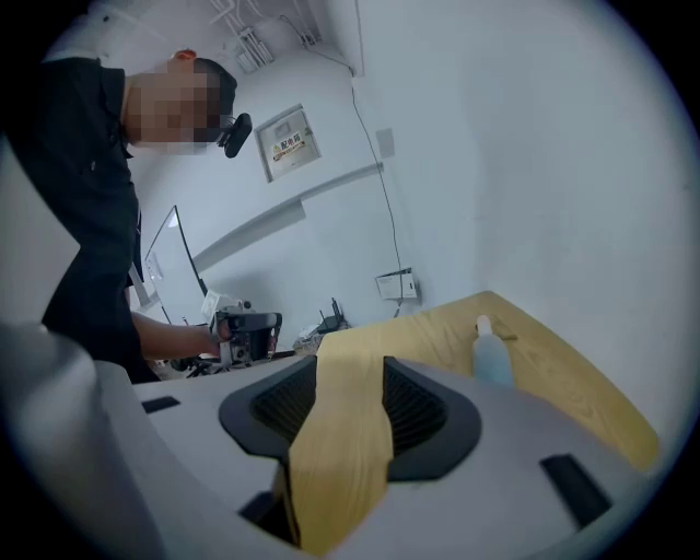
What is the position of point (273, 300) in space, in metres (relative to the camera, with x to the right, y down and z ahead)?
(-0.764, 0.246, 1.601)

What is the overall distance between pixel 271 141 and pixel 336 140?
1.889 feet

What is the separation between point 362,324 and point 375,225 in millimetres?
847

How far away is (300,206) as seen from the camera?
1.30 m

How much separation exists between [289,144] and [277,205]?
51.0 centimetres

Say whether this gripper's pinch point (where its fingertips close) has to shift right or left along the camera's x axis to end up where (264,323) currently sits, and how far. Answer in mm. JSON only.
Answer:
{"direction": "left", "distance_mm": 141}

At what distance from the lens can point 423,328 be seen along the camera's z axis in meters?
0.44

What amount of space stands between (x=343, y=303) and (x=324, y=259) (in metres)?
0.41

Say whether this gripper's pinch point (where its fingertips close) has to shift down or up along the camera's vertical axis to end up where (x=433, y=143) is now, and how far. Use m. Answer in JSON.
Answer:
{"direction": "up", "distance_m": 0.559}

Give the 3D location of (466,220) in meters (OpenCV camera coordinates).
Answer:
(0.421, -0.200, 0.501)

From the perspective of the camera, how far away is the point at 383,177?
1070mm

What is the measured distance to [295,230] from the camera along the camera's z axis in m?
1.37

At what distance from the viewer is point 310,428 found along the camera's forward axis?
0.26 metres

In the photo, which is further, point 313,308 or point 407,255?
point 313,308

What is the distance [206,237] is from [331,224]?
131.2 centimetres

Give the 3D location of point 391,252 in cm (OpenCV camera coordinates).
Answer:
(32.0, -18.3, 121.8)

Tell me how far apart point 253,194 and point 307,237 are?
23.70 inches

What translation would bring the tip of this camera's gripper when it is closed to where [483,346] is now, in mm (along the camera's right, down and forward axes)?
(268, 82, 145)

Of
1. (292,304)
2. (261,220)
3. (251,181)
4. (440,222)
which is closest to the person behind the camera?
(440,222)

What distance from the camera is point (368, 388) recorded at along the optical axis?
31.9 cm

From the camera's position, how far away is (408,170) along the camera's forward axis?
0.83 m

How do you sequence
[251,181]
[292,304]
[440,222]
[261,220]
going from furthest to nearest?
[292,304], [261,220], [251,181], [440,222]

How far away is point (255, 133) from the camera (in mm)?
1046

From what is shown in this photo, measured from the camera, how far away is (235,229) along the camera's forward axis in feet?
4.23

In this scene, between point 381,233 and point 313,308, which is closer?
point 381,233

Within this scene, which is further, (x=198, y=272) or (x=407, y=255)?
(x=198, y=272)

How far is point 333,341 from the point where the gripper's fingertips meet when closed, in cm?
45.4
